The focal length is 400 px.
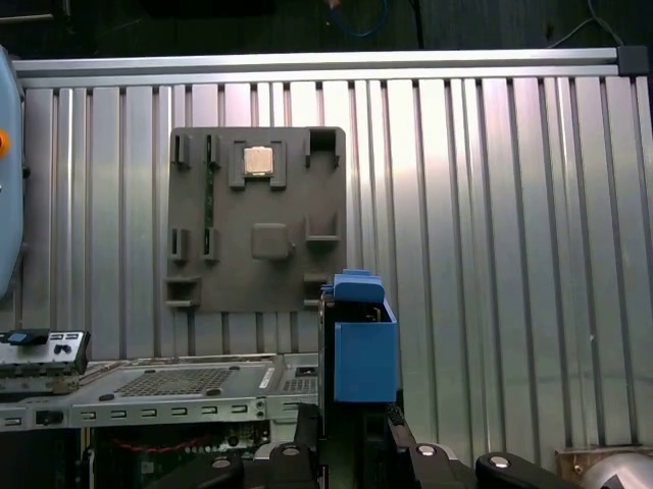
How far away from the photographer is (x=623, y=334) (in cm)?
47.6

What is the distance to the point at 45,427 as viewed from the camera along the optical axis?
28.9 centimetres

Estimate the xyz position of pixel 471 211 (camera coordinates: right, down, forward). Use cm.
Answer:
(17.4, -4.5, 48.3)

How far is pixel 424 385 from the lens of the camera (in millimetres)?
466

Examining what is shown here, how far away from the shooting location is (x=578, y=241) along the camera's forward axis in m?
0.482

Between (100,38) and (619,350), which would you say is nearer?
(619,350)

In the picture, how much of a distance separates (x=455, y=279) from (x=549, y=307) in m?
0.117

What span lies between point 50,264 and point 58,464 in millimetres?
219

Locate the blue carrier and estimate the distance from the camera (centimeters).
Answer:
(364, 351), 12.8 centimeters

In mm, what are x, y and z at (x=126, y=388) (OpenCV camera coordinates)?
(-165, 115, 328)

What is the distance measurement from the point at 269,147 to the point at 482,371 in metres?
0.358

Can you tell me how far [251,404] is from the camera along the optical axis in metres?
0.293

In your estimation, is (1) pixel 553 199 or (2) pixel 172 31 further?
(2) pixel 172 31

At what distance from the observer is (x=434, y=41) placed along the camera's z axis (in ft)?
4.365

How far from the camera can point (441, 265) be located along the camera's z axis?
1.563 feet

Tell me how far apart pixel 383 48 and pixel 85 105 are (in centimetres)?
108.6

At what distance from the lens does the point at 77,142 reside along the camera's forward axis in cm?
47.3

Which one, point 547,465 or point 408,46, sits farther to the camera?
point 408,46
